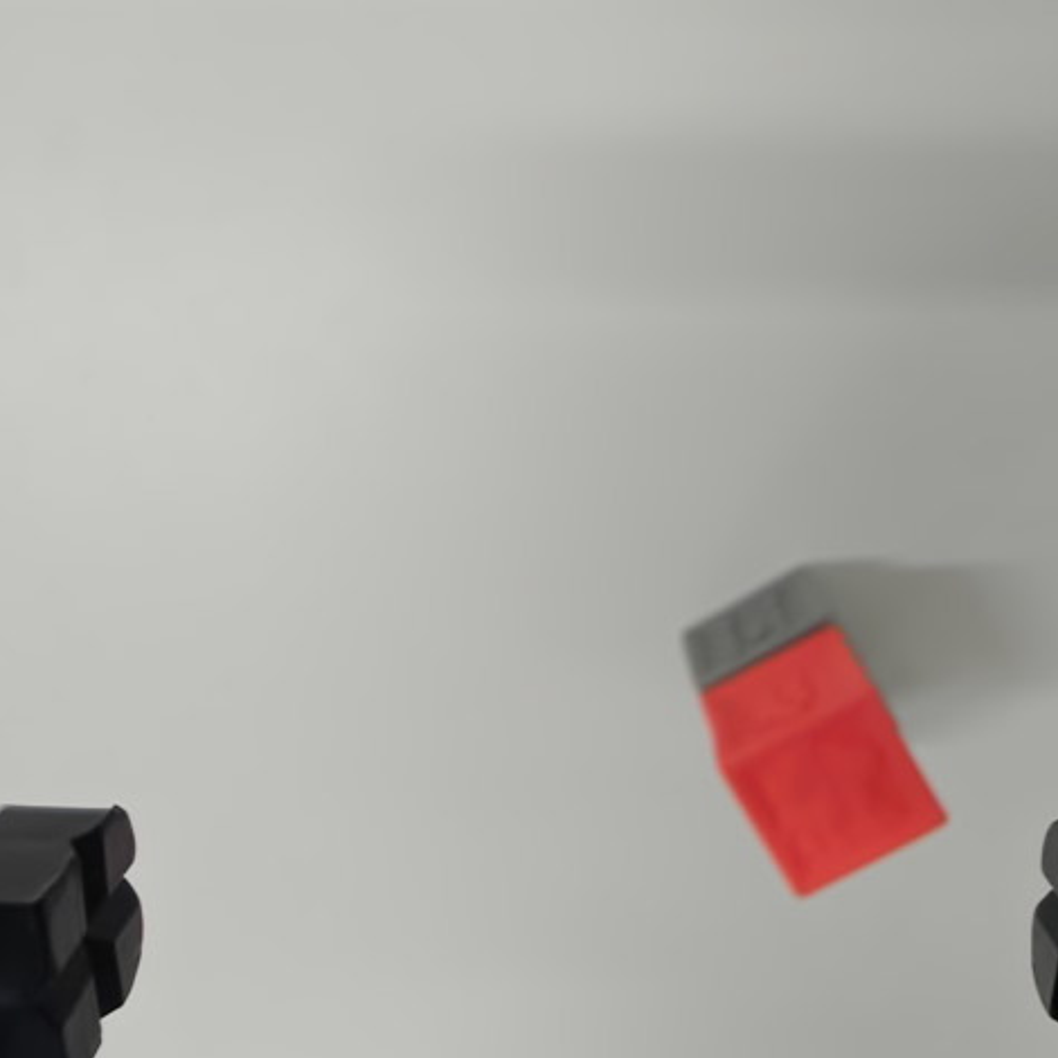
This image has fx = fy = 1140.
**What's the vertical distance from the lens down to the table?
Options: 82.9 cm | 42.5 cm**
42.5 cm

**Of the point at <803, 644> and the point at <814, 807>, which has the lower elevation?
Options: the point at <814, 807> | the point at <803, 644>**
the point at <803, 644>

